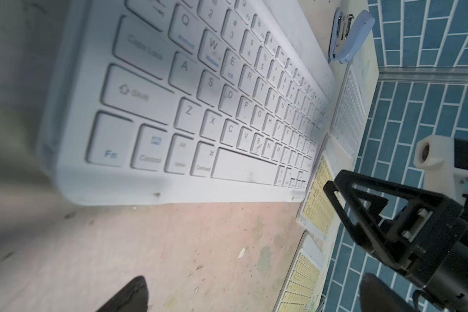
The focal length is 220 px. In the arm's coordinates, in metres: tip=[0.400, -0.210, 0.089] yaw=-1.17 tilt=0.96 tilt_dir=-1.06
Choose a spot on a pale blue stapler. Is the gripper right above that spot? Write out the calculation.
Pale blue stapler: pixel (351, 37)
Where the gripper would land: (158, 214)
Error right in the picture ~ 0.265 m
Error up in the picture ~ 0.108 m
Picture right, in the arm's axes = (cos(yaw), sin(yaw)) = (cos(-1.17), sin(-1.17)) = (0.390, -0.921)
Picture up, in the arm's axes = (-sin(yaw), cos(yaw)) = (0.921, 0.390)
Move = error right * picture right + error up * picture up = 0.265 * (0.390, -0.921) + 0.108 * (0.921, 0.390) = (0.203, -0.202) m
Target = tip + move = (0.400, -0.210) + (0.203, -0.202) = (0.603, -0.412) m
Length of the move = sqrt(0.203**2 + (-0.202)**2) = 0.286 m
Lined up (within 0.02 m)? 0.286 >= 0.02, so no
